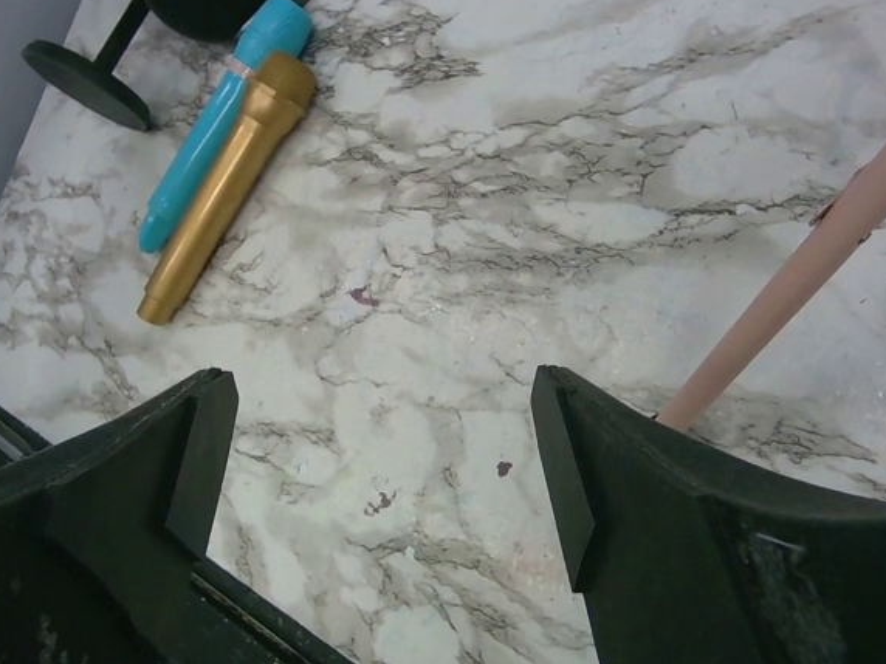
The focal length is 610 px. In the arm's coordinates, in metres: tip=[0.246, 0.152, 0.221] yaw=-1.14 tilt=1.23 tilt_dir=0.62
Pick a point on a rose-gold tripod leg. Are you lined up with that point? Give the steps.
Rose-gold tripod leg: pixel (868, 200)
Spot straight below the gripper: (580, 441)
Gap right in the image: about 0.118 m
Gap up in the image: about 0.049 m
Image right, in the arm's axes = (cos(yaw), sin(yaw)) = (cos(-1.14), sin(-1.14)) = (0.418, -0.909)
Image up, in the arm's axes = (-sin(yaw), cos(yaw)) = (0.909, 0.418)
Move = gap right * image right + gap up * image up = 0.118 * (0.418, -0.909) + 0.049 * (0.909, 0.418) = (0.094, -0.087) m
Target = tip + move = (0.246, 0.152) + (0.094, -0.087) = (0.340, 0.065) m
Distance to move = sqrt(0.094^2 + (-0.087)^2) = 0.128 m
Lined up (within 0.02 m)? 0.128 >= 0.02, so no
